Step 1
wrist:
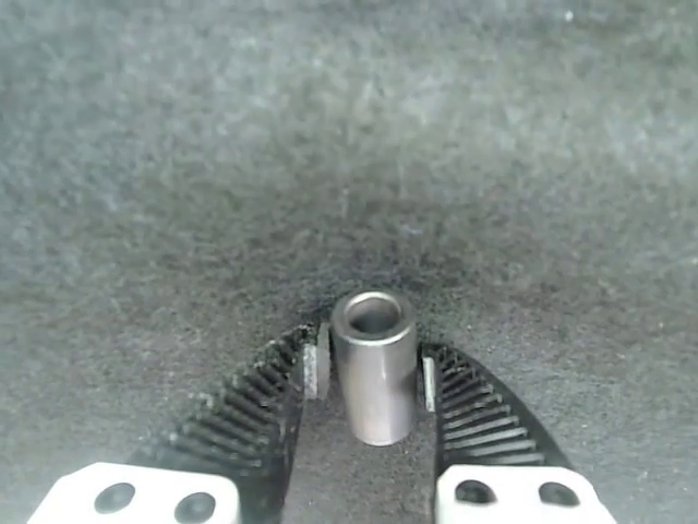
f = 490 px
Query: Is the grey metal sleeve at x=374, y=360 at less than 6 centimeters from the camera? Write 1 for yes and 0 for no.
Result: 0
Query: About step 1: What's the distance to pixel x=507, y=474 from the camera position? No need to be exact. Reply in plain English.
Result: Estimated at 8 centimeters.
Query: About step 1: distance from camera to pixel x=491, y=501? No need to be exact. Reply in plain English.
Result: 8 centimeters or so.
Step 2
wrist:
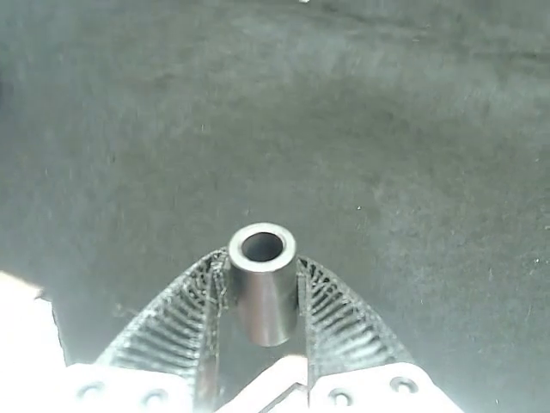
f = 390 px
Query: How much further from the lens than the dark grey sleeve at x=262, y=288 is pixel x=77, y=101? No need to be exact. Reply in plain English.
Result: Roughly 14 centimeters.
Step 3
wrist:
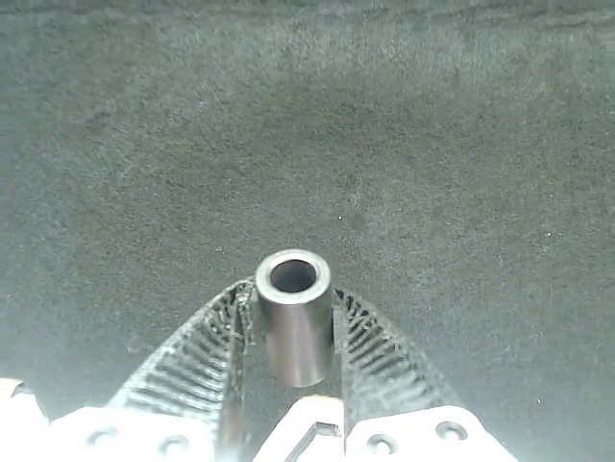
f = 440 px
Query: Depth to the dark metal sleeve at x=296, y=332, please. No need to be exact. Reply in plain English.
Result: About 12 centimeters.
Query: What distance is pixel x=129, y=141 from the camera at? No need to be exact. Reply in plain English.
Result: It's roughly 25 centimeters from the lens.
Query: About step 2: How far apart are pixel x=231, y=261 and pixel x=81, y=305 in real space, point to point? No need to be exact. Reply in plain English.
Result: My estimate is 19 centimeters.
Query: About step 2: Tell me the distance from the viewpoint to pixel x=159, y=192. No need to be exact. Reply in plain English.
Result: Approximately 25 centimeters.
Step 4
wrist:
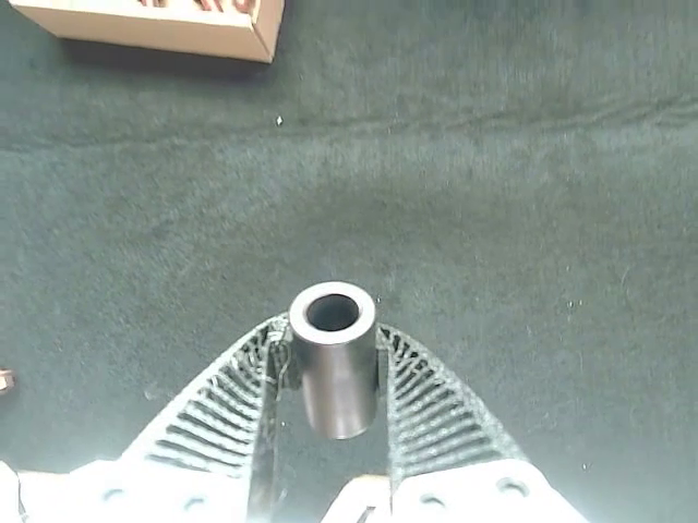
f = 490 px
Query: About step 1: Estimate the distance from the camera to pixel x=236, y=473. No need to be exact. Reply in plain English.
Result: The depth is 9 centimeters.
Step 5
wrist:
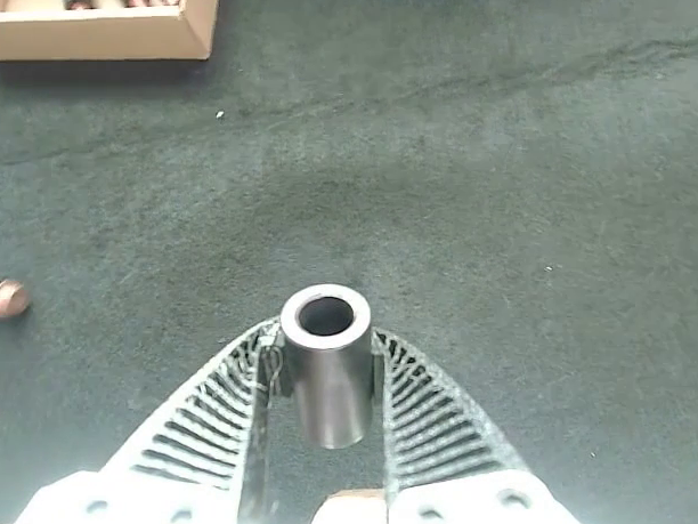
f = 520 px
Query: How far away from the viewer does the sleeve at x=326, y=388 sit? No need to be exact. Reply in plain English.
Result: I'd say 12 centimeters.
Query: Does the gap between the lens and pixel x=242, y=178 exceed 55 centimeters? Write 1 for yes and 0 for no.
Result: 0
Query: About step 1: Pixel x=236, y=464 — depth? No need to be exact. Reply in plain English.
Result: 9 centimeters.
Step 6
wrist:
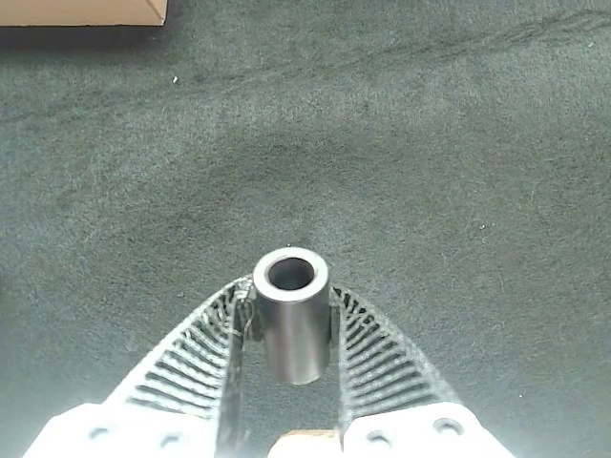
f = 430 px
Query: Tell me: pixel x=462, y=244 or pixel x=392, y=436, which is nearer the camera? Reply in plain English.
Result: Pixel x=392, y=436 is nearer.
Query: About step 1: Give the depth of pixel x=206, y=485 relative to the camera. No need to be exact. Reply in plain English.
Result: 8 centimeters.
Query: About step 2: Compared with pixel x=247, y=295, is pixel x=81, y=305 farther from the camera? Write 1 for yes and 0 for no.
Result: 1
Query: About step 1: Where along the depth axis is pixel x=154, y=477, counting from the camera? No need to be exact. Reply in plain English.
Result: The camera is 8 centimeters from pixel x=154, y=477.
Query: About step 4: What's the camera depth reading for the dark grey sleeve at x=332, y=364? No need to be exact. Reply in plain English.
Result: Around 11 centimeters.
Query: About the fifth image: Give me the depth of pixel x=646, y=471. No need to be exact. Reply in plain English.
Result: I'd estimate 24 centimeters.
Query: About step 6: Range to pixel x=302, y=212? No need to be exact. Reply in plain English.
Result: Approximately 26 centimeters.
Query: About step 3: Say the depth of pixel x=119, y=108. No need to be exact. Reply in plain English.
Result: Around 25 centimeters.
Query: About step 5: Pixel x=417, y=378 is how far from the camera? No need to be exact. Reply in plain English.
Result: I'd say 11 centimeters.
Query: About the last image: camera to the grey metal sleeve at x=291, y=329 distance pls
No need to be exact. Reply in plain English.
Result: It's roughly 12 centimeters from the lens.
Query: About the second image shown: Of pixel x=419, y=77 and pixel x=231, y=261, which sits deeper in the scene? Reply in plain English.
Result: Pixel x=419, y=77, it's more distant.
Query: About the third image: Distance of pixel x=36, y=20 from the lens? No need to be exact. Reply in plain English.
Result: Roughly 24 centimeters from the viewpoint.
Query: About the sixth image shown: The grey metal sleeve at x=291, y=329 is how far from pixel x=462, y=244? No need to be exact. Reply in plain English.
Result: approx 16 centimeters
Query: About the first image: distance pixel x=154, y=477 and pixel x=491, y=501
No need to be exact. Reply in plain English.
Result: Close to 5 centimeters.
